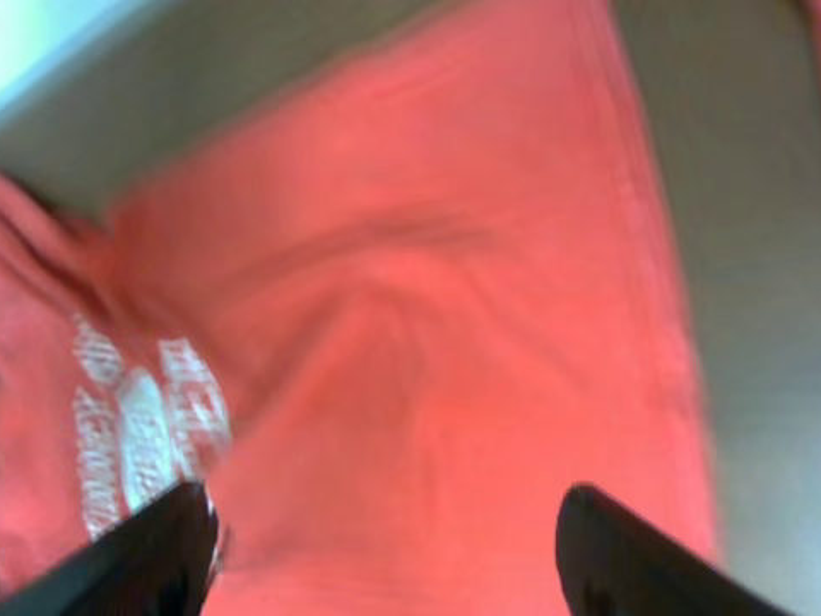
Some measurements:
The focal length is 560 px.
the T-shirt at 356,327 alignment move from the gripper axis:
Left 21 millimeters, then down 105 millimeters.
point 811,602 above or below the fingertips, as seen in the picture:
Below.
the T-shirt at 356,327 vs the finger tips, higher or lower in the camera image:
Higher.
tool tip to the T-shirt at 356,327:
298 millimeters.
